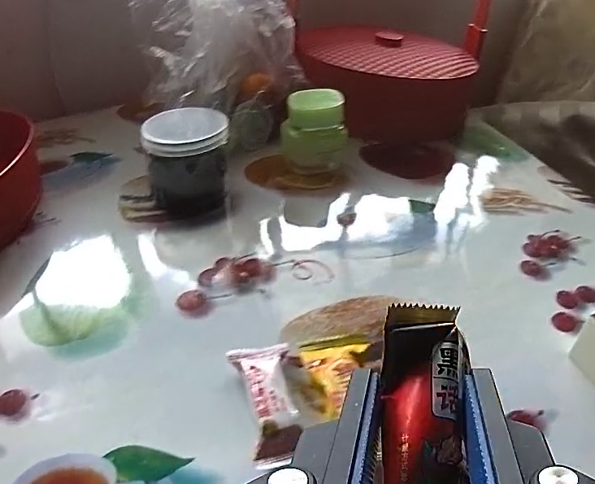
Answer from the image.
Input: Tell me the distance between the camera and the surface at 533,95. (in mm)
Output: 748 millimeters
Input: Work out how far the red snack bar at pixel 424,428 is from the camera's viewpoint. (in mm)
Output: 103 millimeters
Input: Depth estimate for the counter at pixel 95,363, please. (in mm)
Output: 270 millimeters
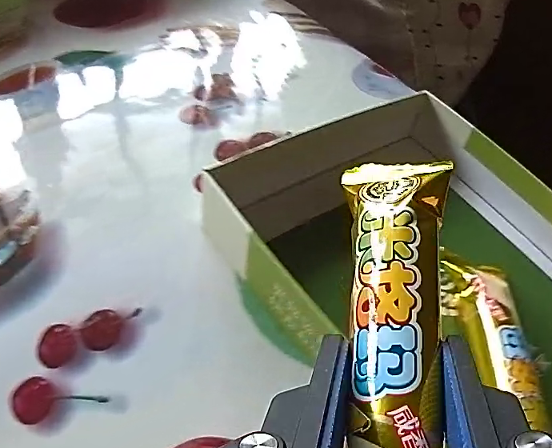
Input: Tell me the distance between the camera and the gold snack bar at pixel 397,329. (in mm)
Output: 108 millimeters
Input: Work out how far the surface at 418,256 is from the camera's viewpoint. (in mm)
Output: 120 millimeters
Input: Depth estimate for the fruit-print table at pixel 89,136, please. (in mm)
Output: 265 millimeters
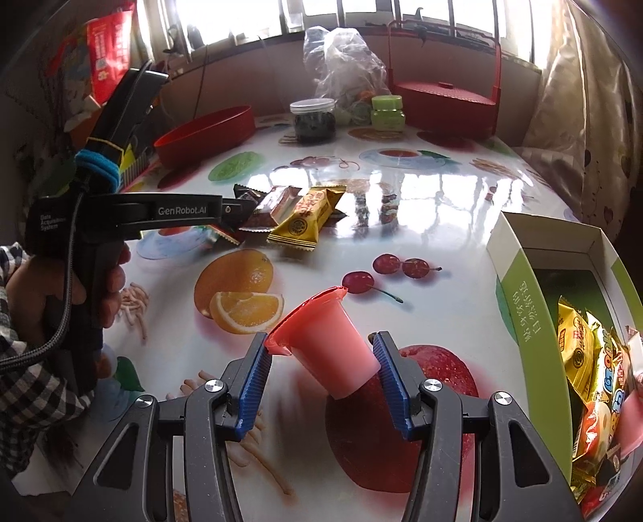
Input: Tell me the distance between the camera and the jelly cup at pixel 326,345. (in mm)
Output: 94 millimeters
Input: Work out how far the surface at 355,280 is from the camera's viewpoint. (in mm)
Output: 162 millimeters
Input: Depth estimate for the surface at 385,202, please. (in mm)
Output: 215 millimeters
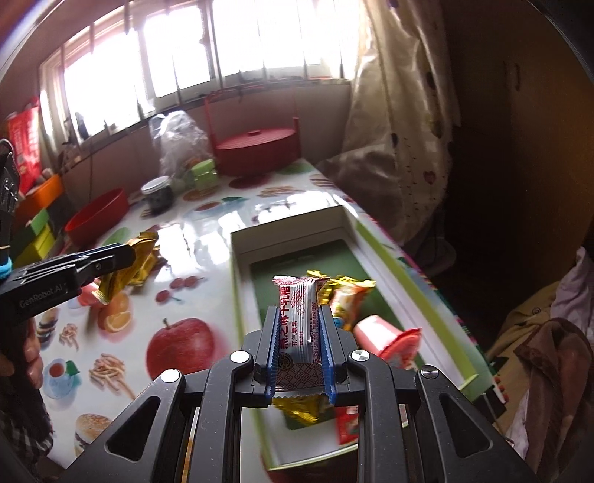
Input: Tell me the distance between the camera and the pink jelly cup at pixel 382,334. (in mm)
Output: 147 millimeters
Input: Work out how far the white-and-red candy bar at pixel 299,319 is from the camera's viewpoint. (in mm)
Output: 111 millimeters
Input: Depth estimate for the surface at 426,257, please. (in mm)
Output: 648 millimeters
